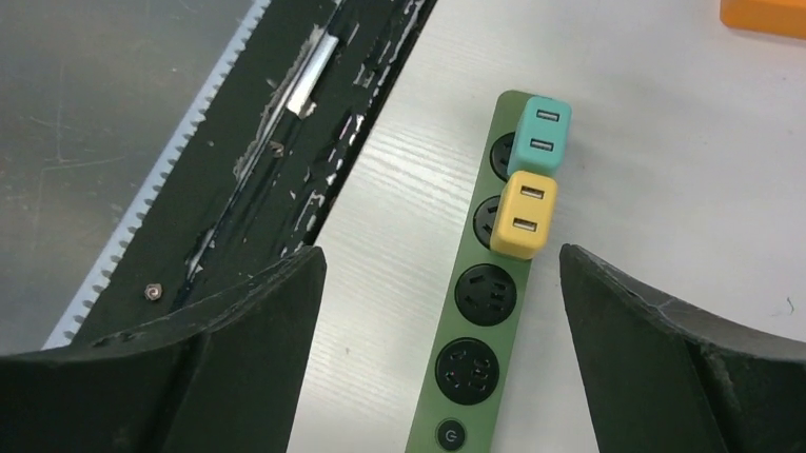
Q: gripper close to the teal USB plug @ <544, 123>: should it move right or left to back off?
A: left
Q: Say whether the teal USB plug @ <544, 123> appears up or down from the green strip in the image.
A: up
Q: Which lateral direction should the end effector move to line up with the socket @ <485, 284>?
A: right
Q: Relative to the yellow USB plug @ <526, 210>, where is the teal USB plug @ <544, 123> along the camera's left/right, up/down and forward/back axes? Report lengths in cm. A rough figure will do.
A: 1 right / 5 up / 1 forward
